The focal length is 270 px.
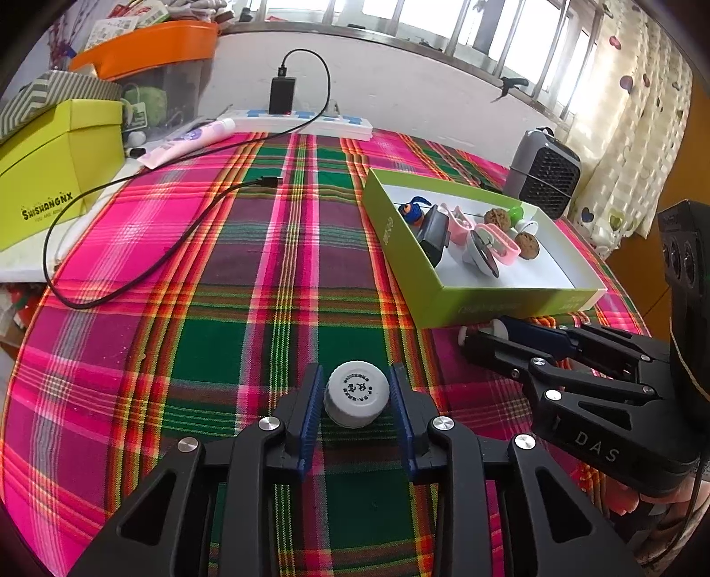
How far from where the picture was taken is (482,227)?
0.235m

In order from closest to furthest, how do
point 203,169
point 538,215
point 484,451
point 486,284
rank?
point 484,451 → point 486,284 → point 203,169 → point 538,215

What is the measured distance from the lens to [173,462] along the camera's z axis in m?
0.054

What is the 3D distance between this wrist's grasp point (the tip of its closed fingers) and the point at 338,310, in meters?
0.041

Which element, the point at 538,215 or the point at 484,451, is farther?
the point at 538,215

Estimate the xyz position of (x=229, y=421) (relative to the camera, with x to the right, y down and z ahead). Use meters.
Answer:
(-0.056, 0.053, 0.105)

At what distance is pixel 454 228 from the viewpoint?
0.222 m

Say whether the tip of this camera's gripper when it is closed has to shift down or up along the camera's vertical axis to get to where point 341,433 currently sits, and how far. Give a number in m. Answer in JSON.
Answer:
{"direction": "down", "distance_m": 0.024}

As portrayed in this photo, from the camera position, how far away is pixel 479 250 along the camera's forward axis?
7.36 inches

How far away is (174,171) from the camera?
23.0cm

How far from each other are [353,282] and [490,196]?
0.204 metres

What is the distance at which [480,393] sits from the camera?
138mm

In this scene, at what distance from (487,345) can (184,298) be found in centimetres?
17.3

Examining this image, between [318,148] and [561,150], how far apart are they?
340mm

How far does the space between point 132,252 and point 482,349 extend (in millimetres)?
242

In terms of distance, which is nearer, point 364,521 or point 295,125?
point 364,521

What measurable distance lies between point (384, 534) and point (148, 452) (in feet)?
0.360

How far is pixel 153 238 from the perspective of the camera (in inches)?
6.41

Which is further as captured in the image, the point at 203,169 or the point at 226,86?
the point at 226,86

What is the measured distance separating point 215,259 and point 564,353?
0.228 metres

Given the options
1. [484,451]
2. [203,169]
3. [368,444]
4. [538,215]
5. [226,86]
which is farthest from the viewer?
[226,86]

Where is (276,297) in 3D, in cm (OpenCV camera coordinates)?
(-4.6, -0.3, 15.4)

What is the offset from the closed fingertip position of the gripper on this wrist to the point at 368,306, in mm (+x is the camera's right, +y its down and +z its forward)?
(8, -32, 31)

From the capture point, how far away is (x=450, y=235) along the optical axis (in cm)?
22.4

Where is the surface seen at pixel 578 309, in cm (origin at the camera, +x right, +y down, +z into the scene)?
(22.5, 0.7, 20.9)

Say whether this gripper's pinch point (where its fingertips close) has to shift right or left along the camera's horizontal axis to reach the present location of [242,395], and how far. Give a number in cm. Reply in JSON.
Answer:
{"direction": "left", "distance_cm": 5.2}

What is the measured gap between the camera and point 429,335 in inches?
6.20
